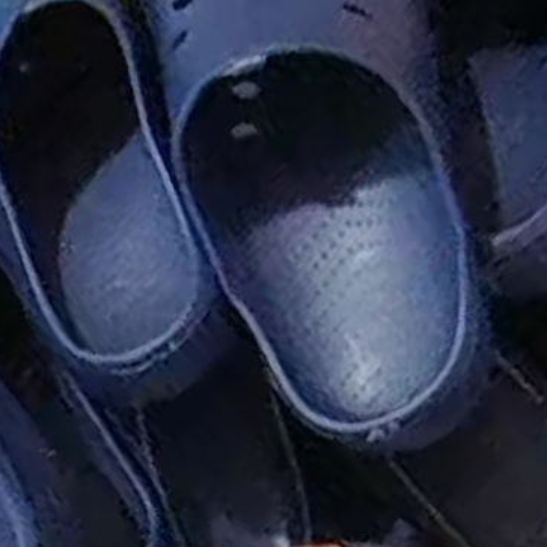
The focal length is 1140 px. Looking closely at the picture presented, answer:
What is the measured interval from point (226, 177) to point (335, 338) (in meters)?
0.10

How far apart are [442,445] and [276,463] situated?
8.5 cm

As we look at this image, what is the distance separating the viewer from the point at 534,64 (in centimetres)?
56.0

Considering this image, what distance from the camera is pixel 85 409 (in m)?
0.53

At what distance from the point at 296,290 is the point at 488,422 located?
117 mm

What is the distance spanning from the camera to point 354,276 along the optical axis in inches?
19.33

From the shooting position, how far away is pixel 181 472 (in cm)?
57.7

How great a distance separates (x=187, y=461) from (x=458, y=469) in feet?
0.45

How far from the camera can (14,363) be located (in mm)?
518

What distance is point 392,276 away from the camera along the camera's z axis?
1.564 feet

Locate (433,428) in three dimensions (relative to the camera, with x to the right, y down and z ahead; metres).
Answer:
(0.076, 0.075, 0.548)

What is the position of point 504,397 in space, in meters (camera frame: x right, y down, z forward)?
(0.109, 0.059, 0.542)

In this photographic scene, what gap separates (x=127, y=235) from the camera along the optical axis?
51.3 centimetres

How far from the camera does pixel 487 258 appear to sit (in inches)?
19.36

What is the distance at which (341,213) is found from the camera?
0.50m

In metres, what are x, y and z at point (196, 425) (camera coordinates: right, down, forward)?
(-0.039, 0.077, 0.572)
